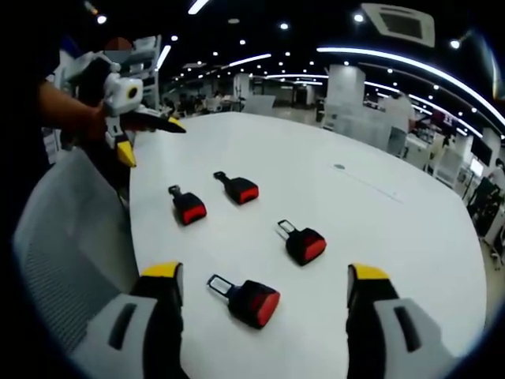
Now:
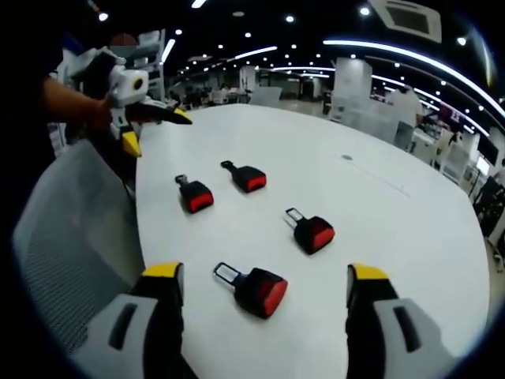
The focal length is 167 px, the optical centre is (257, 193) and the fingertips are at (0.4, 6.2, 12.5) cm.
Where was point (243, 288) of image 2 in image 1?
[236, 300]
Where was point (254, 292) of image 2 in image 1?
[247, 303]
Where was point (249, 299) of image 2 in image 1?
[243, 310]
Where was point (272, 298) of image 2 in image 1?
[265, 310]
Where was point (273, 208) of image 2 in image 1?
[265, 220]
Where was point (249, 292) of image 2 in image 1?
[243, 303]
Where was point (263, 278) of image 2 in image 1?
[256, 290]
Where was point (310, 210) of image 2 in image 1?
[302, 222]
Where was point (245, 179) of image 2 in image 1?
[237, 191]
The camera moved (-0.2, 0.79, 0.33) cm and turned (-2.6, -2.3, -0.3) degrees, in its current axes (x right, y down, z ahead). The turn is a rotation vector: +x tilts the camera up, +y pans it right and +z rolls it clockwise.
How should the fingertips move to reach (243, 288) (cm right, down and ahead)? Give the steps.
Same point in image 1: (236, 300)
Lens distortion: too large to triangulate
Depth by eye: about 16.0 cm
Right of the camera: about -1.5 cm
Down from the camera: about 10.4 cm
From the fingertips = (right, down, depth) - fingertips = (-1.5, 10.4, 16.0) - (0.4, 6.2, 12.5) = (-1.9, 4.2, 3.5) cm
Between the fingers? no
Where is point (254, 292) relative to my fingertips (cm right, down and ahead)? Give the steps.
Same point in image 1: (247, 303)
Lens distortion: too large to triangulate
Depth by eye: about 15.2 cm
Right of the camera: about -0.3 cm
Down from the camera: about 10.3 cm
From the fingertips = (right, down, depth) - fingertips = (-0.3, 10.3, 15.2) - (0.4, 6.2, 12.5) = (-0.7, 4.1, 2.7) cm
Between the fingers? no
